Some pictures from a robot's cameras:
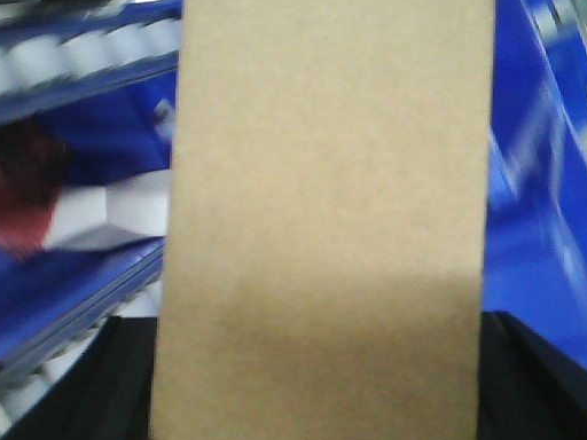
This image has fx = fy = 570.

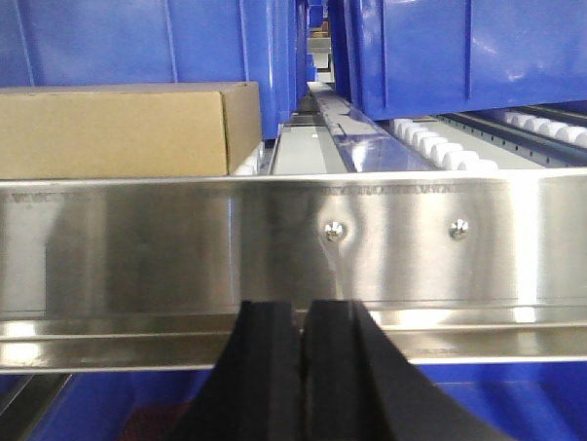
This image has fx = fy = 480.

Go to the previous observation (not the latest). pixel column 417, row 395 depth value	9 cm
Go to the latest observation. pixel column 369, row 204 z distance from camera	22 cm
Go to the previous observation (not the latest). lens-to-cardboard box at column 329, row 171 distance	9 cm
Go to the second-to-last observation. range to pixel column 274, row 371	9 cm
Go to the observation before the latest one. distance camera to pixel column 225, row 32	10 cm
